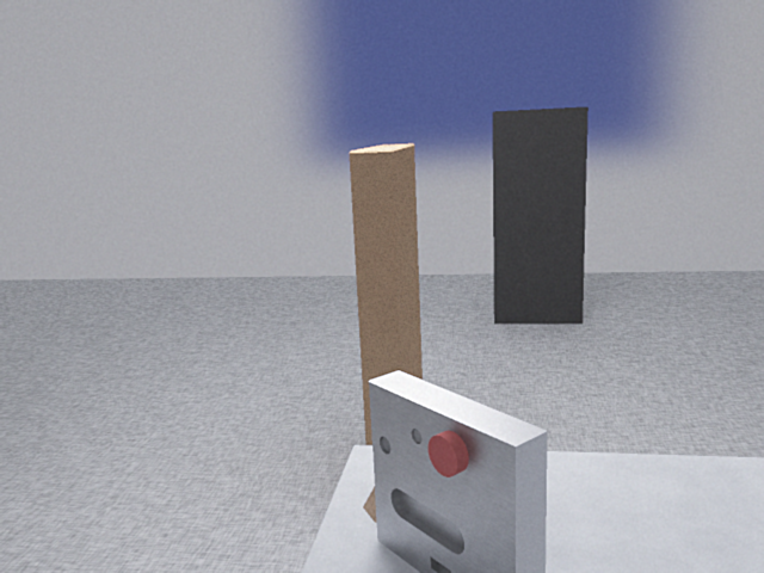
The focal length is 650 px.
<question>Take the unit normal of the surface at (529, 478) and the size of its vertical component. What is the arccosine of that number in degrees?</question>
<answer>about 90°</answer>
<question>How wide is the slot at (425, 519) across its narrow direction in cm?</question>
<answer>about 4 centimetres</answer>
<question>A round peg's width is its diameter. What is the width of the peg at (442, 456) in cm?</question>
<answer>about 4 centimetres</answer>
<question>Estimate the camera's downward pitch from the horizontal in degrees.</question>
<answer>about 13°</answer>
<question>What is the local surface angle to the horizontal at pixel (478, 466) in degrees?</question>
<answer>about 90°</answer>
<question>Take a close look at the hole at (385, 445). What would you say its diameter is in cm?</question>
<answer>about 2 centimetres</answer>
